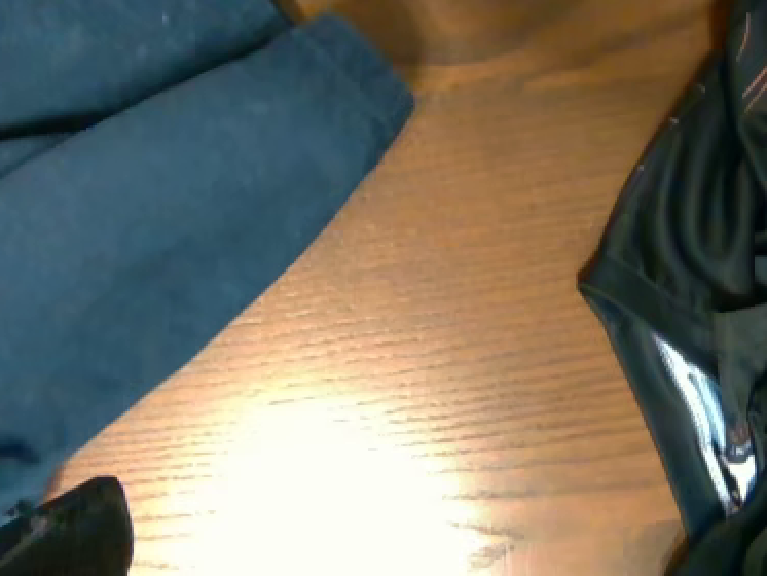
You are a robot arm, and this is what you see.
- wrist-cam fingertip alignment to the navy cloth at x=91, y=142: left: 13.6 centimetres; up: 1.7 centimetres
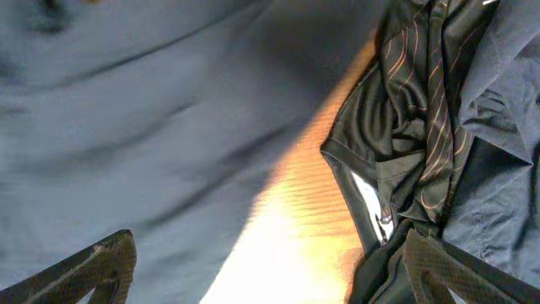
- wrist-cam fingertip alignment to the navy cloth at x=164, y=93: left: 10.0 centimetres; up: 1.3 centimetres
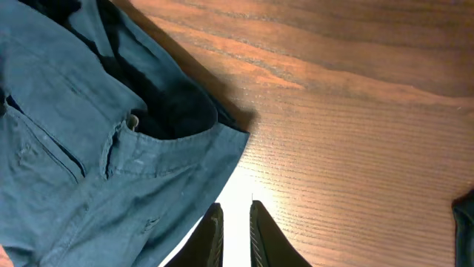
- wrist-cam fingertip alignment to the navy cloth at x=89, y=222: left: 14.3 centimetres; down: 10.7 centimetres
